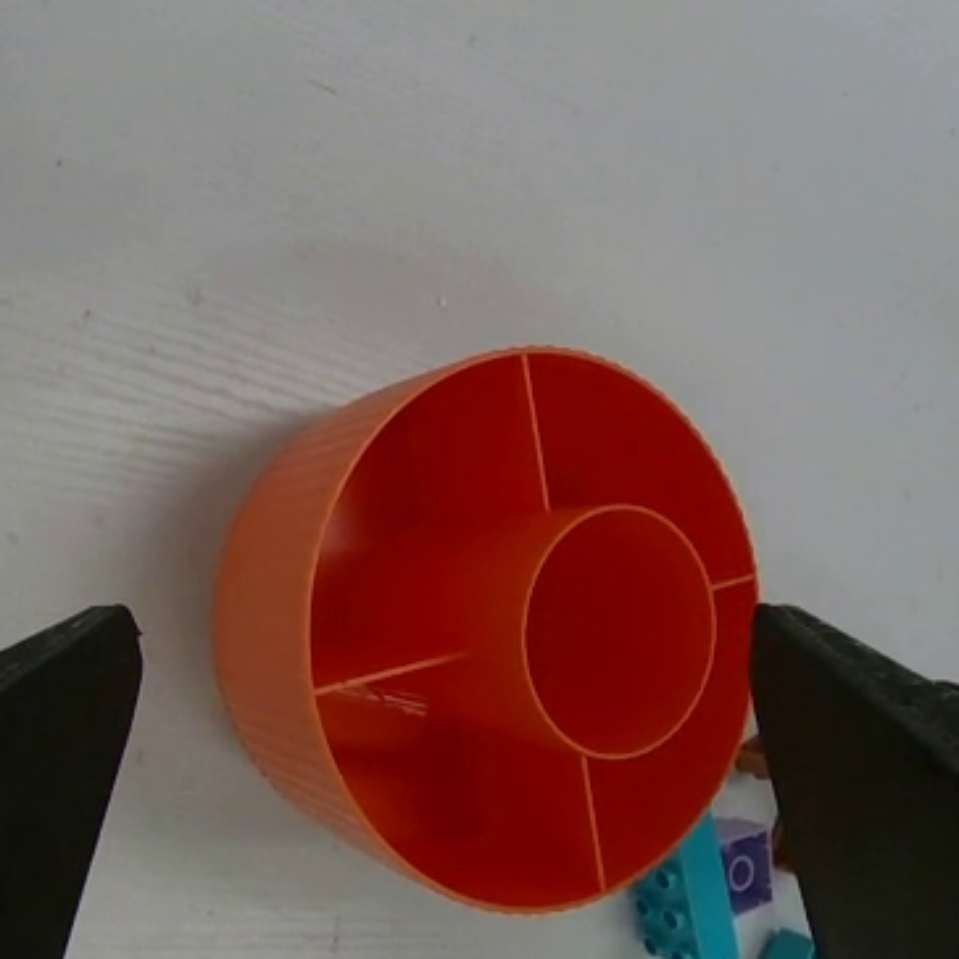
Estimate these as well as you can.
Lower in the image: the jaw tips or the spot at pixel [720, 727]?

In the image, the spot at pixel [720, 727] appears lower than the jaw tips.

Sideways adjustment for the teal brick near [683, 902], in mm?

82 mm right to line up with the teal brick near [683, 902].

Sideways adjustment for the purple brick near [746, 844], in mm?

113 mm right to line up with the purple brick near [746, 844].

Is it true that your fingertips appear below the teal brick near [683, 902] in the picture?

No.

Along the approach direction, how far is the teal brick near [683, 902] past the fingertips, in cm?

4.6 cm in the pointing direction.

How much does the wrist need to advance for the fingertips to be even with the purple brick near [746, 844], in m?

0.073 m or so.

